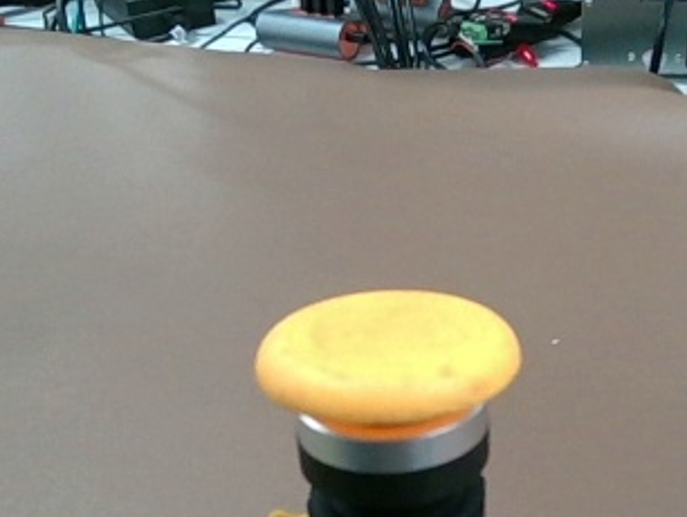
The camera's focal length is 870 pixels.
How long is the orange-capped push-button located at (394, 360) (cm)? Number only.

3.6

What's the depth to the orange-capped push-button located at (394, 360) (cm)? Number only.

11.7

